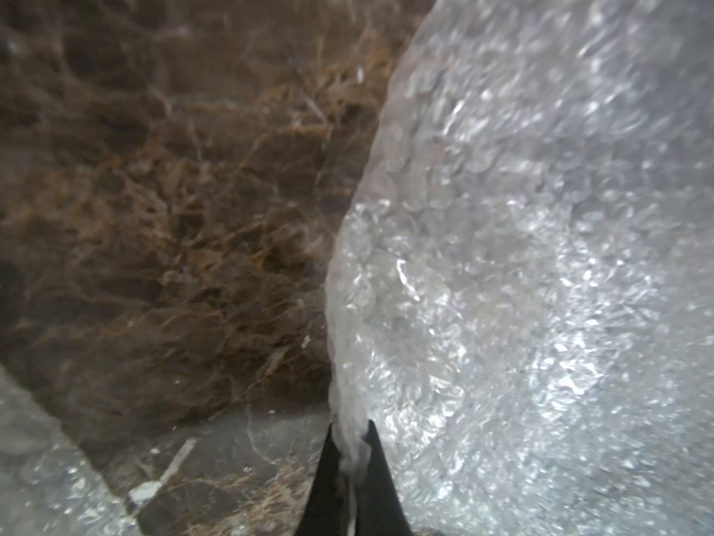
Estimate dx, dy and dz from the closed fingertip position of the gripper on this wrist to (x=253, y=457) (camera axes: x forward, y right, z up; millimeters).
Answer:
(6, -33, -10)

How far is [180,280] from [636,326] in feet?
0.51

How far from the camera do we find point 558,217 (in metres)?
0.09

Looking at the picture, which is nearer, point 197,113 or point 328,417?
point 197,113

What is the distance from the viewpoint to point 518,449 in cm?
12.6

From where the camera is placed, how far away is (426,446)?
115 mm

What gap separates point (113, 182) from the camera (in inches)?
2.58

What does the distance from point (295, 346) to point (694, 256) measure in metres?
0.14

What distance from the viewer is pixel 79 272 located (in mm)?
69

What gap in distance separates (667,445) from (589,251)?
4.75 inches

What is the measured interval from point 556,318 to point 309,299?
8.5 centimetres

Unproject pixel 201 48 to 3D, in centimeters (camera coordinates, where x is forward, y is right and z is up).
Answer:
(6.3, -3.3, 4.4)

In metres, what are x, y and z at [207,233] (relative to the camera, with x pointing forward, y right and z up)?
(0.075, -0.038, 0.008)

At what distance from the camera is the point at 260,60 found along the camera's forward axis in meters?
0.07

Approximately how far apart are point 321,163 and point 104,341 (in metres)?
0.07

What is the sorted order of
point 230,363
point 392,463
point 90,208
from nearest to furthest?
point 90,208 → point 230,363 → point 392,463

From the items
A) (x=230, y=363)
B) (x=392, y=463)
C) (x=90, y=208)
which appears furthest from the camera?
(x=392, y=463)

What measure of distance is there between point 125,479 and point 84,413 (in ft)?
0.08

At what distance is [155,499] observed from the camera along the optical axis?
0.312 feet

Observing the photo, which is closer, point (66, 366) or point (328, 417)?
point (66, 366)

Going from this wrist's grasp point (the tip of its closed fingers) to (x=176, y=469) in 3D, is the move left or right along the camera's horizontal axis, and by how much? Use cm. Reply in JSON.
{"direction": "left", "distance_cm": 5.5}

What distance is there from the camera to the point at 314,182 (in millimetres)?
78

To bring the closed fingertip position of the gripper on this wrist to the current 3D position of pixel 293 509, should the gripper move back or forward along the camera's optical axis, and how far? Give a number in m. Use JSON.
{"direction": "forward", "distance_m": 0.019}

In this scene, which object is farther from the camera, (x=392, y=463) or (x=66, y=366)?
(x=392, y=463)

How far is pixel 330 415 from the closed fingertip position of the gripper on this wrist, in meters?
0.01

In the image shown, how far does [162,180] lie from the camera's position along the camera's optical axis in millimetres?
68

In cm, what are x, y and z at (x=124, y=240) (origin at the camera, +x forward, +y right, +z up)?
(7.0, -5.5, 0.6)
